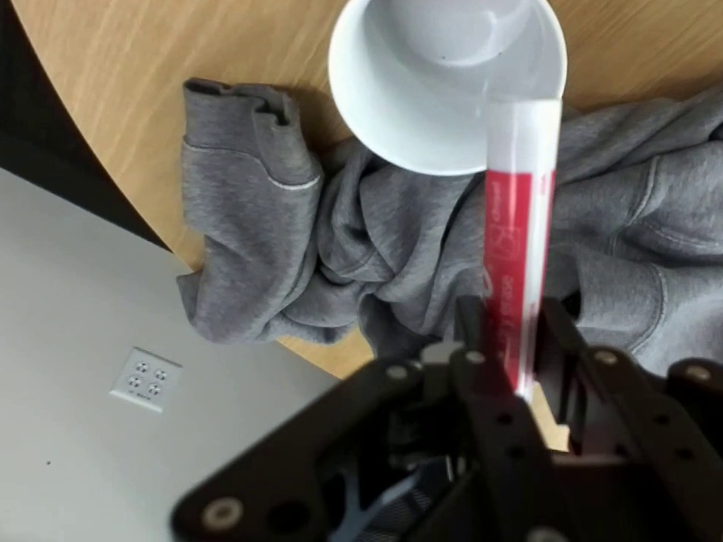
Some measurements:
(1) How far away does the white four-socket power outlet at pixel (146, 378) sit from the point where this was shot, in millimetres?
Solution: Roughly 1374 millimetres.
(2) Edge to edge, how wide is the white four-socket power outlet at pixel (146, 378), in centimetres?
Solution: About 11.7 centimetres, judging by the image.
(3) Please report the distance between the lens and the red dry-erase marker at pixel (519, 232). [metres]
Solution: It's roughly 0.145 metres from the lens.
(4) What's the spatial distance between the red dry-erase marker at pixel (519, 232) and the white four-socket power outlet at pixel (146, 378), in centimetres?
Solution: Approximately 142.7 centimetres.
